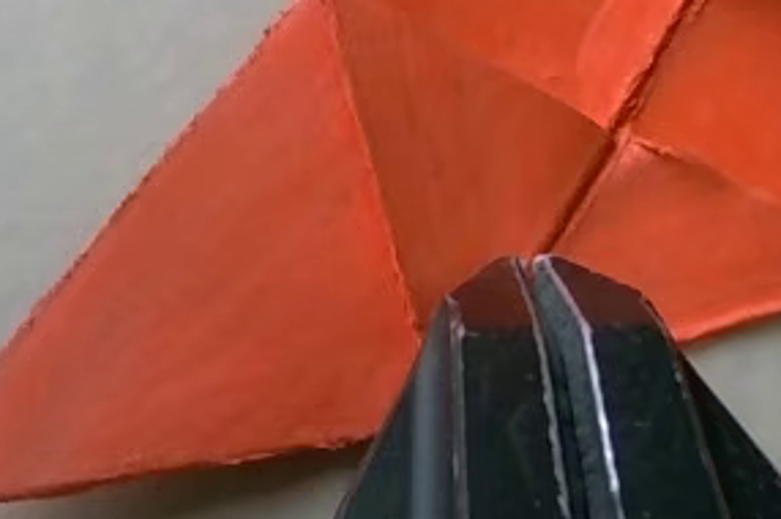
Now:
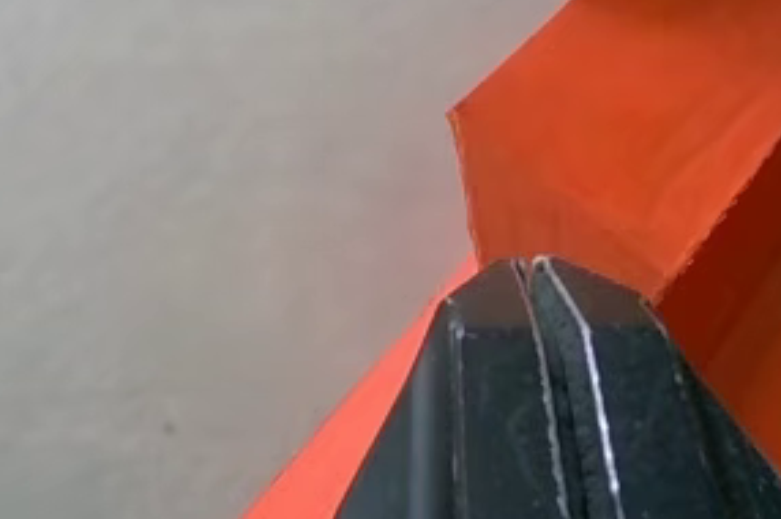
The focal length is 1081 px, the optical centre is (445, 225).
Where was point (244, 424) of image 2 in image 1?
[31, 225]
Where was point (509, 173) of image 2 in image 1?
moved
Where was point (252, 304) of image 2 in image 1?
[41, 74]
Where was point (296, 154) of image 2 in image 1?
out of view
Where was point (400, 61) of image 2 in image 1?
out of view
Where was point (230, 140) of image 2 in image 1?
out of view
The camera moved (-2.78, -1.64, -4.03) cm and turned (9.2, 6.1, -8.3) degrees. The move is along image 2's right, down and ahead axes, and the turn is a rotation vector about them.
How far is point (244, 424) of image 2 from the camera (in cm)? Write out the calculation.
Same point in image 1: (31, 225)
Lens distortion: small
Without the rotation = (31, 225) rotated by (-9.2, -6.1, 8.3) degrees = (-120, 331)
Parallax in x = -120 - 244 = -364 px
Pixels from centre = -120 - 445 = -565 px
Depth = (focal length * move right - pixels from centre * move ahead) / parallax = (1081 * (-2.78) - (-565) * (-4.03)) / (-364) = (-3005.18 - 2276.95) / (-364) = -5282.13 / (-364) = 14.5 cm
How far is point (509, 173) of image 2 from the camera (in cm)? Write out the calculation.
Same point in image 1: it moved, so can't triangulate
Depth ≈ 13.4 cm
